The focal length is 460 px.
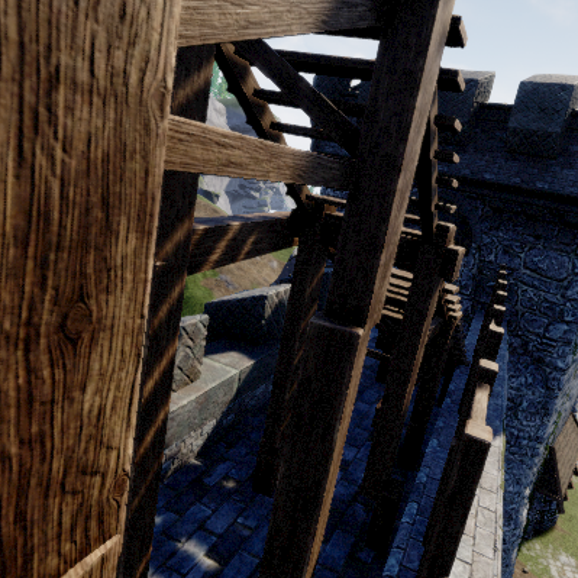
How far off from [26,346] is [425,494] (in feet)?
17.6

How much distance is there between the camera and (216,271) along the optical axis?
44217 millimetres

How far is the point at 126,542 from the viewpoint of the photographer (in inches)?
141

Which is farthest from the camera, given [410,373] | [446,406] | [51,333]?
[446,406]

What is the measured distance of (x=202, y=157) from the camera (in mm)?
1262

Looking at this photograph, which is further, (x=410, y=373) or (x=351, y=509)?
(x=351, y=509)

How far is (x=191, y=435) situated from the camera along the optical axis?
21.5 feet

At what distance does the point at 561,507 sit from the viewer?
1517 cm

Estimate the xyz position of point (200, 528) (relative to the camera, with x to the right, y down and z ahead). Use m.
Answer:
(-1.02, 2.82, 5.60)

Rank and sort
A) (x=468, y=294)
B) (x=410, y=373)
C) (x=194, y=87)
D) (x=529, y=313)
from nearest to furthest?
(x=194, y=87), (x=410, y=373), (x=529, y=313), (x=468, y=294)

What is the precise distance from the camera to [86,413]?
0.79 m

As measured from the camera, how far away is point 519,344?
1340 cm

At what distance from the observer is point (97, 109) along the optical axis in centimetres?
65

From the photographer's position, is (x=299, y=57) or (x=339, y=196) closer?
(x=299, y=57)

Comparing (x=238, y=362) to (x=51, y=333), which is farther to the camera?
(x=238, y=362)

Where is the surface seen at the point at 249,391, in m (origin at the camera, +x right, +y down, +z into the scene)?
(-0.63, 1.72, 7.89)

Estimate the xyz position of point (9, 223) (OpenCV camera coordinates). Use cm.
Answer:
(-33, -8, 59)

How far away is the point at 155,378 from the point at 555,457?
56.3 ft

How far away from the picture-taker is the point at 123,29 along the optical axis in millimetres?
649

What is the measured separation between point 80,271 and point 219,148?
73 cm

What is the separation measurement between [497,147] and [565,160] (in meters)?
1.87

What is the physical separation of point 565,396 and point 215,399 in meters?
13.4

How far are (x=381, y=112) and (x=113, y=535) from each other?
6.62ft
